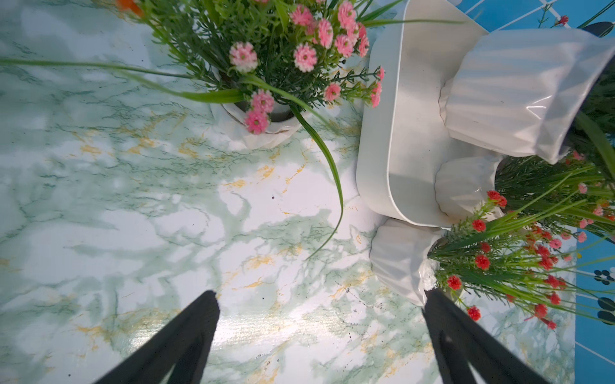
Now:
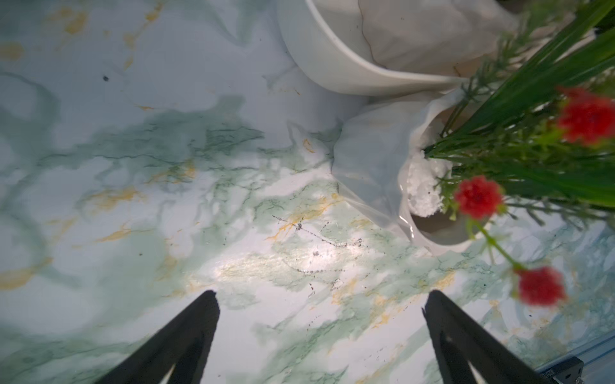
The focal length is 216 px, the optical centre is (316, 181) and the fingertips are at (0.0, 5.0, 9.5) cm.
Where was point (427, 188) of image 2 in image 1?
[428, 274]
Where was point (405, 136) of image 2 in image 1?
[420, 249]
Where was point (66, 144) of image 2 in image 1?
[247, 229]
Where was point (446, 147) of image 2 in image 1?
[438, 254]
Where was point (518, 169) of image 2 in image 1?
[466, 273]
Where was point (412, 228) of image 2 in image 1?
[423, 296]
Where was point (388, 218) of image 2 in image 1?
[410, 290]
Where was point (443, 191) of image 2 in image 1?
[437, 277]
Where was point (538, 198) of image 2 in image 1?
[477, 284]
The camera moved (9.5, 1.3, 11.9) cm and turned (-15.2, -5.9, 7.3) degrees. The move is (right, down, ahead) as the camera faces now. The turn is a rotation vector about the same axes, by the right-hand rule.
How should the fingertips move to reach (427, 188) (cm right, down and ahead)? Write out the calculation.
Same point in image 1: (428, 274)
Lens distortion: small
Without the rotation = (428, 274) rotated by (15.2, 5.9, -7.3) degrees = (457, 200)
Parallax in x = 457 − 427 = 30 px
Pixels from centre = 457 − 316 = 141 px
Depth = (focal length × move right − pixels from centre × move ahead) / parallax = (216 × 9.5 − 141 × 11.9) / 30 = (2052 − 1677.9) / 30 = 374.1 / 30 = 12.5 cm
Right of the camera = (x − centre x) × depth / focal length = (427 − 316) × 12.5 / 216 = 6.4 cm
Down from the camera = (y − centre y) × depth / focal length = (188 − 181) × 12.5 / 216 = 0.4 cm
Offset = (right, down, depth) − fingertips = (6.4, 0.4, 12.5) − (0.0, 5.0, 9.5) = (6.4, -4.6, 3.0) cm
Would the fingertips close on that exact spot? no
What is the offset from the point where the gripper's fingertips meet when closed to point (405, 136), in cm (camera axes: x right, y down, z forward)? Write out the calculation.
Same point in image 1: (420, 249)
Lens distortion: small
Without the rotation = (420, 249) rotated by (15.2, 5.9, -7.3) degrees = (449, 177)
Parallax in x = 449 − 405 = 44 px
Pixels from centre = 449 − 316 = 133 px
Depth = (focal length × move right − pixels from centre × move ahead) / parallax = (216 × 9.5 − 133 × 11.9) / 44 = (2052 − 1582.7) / 44 = 469.3 / 44 = 10.7 cm
Right of the camera = (x − centre x) × depth / focal length = (405 − 316) × 10.7 / 216 = 4.4 cm
Down from the camera = (y − centre y) × depth / focal length = (136 − 181) × 10.7 / 216 = -2.2 cm
Offset = (right, down, depth) − fingertips = (4.4, -2.2, 10.7) − (0.0, 5.0, 9.5) = (4.4, -7.2, 1.2) cm
Would the fingertips close on that exact spot? no
